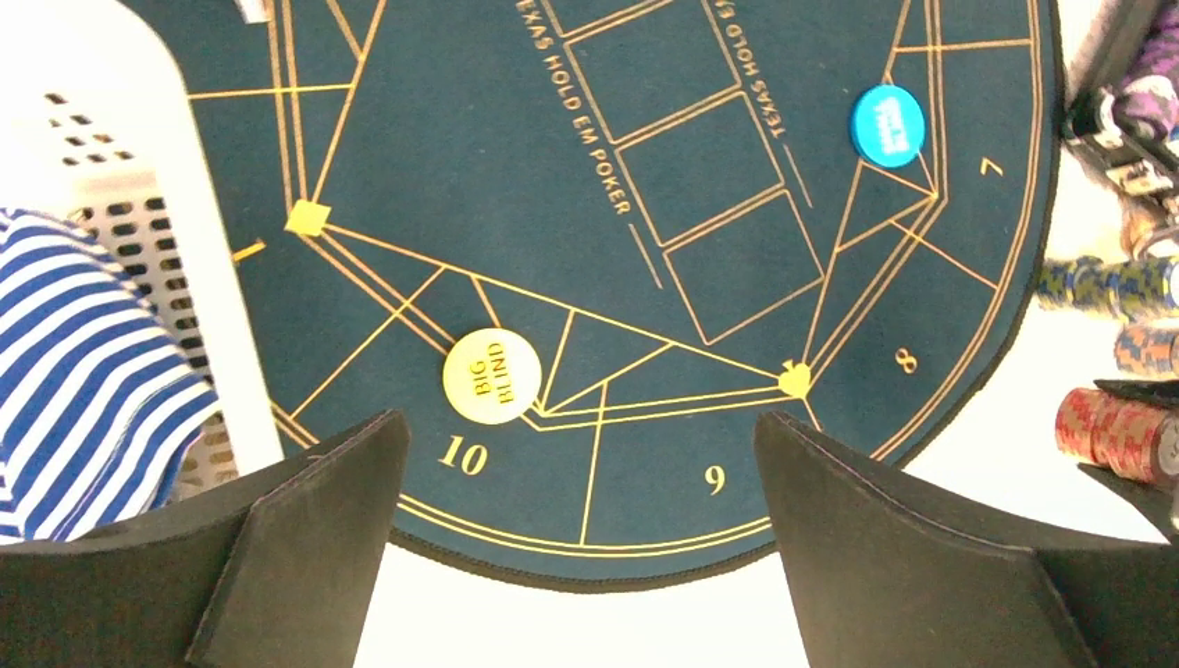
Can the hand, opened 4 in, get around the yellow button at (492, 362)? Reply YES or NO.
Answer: YES.
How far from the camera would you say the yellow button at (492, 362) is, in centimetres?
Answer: I'd estimate 31.6 cm.
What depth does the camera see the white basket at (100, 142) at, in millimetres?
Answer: It's about 248 mm away.
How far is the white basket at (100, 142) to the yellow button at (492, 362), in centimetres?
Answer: I'd say 19.3 cm.
